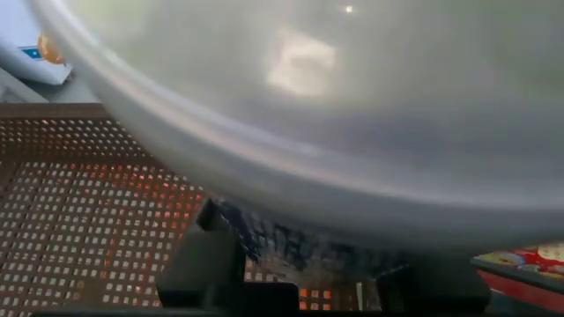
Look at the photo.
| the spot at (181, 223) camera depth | 312 millimeters |
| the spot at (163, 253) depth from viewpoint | 298 millimeters |
